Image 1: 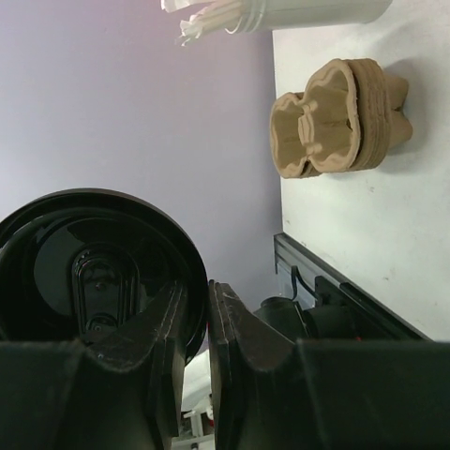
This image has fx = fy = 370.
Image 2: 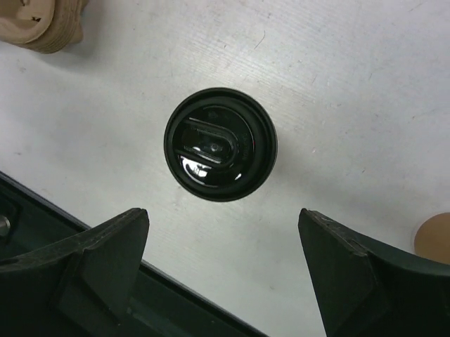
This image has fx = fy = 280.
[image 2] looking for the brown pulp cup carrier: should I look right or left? left
